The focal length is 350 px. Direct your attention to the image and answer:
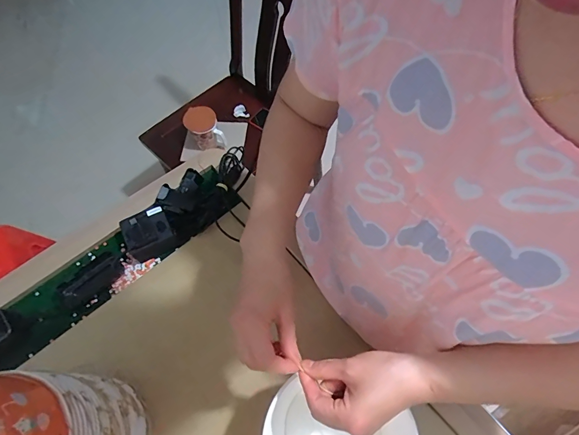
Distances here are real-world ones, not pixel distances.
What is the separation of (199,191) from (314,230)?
235mm

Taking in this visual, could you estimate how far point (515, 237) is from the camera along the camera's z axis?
9.33 inches

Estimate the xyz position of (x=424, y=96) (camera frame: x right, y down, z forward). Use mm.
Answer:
(93, -84, 241)

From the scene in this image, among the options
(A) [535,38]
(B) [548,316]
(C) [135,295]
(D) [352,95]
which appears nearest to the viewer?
(A) [535,38]

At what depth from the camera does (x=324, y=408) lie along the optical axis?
0.319 m

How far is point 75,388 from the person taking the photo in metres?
0.393

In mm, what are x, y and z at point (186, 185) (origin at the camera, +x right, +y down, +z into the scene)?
(-193, -60, 647)

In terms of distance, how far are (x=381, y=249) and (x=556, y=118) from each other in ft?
0.596

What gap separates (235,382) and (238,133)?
2.740 feet

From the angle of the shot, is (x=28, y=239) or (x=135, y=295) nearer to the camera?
(x=135, y=295)

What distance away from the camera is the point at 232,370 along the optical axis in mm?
536

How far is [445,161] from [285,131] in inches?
8.71

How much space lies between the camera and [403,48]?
23.9 cm

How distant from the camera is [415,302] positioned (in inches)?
13.71

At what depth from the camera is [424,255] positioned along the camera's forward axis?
30.5 centimetres

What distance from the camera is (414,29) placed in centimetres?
22.8

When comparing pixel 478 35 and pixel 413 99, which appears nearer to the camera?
pixel 478 35

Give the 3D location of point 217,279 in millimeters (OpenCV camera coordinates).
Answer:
(-124, 107, 599)

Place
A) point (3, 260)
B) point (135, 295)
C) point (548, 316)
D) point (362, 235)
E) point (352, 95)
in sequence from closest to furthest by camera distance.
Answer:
point (548, 316) < point (352, 95) < point (362, 235) < point (135, 295) < point (3, 260)

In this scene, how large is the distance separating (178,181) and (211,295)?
9.79 inches

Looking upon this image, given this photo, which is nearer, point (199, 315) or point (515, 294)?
point (515, 294)

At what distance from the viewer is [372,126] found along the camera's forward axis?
0.290m

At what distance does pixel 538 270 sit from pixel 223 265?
1.534 feet
